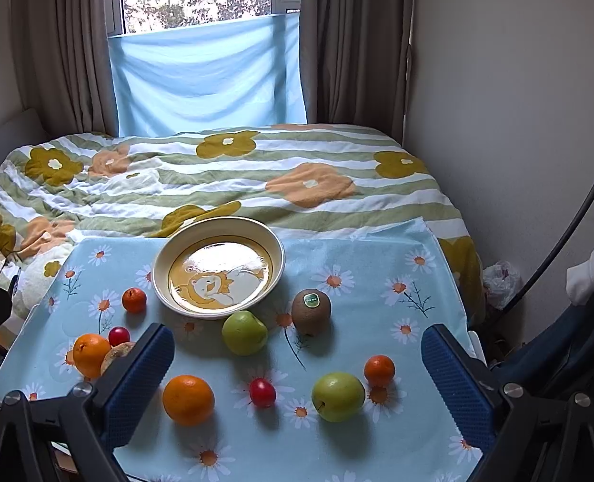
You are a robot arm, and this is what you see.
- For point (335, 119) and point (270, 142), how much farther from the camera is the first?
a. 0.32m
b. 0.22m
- a.
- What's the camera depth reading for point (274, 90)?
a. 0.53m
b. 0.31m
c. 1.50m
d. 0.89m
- c.
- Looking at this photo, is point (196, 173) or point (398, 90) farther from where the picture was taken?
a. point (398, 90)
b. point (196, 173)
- a.
